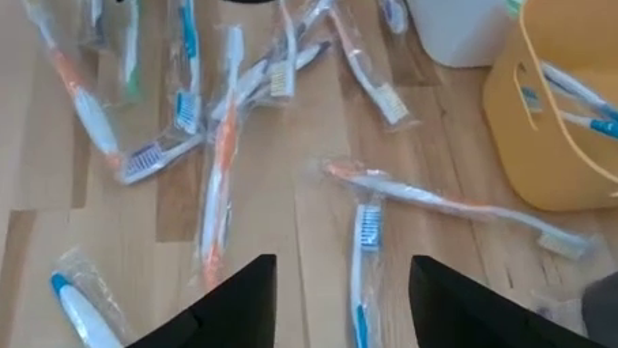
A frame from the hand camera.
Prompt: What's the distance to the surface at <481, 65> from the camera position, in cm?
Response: 36.3 cm.

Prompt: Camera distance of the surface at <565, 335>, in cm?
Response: 6.6 cm.

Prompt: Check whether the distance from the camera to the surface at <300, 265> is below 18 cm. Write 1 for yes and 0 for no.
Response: 0

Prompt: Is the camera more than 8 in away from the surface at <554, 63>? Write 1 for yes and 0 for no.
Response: 1

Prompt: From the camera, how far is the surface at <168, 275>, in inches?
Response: 10.3 in.

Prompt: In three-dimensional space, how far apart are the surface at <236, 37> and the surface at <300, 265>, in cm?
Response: 16.5 cm.

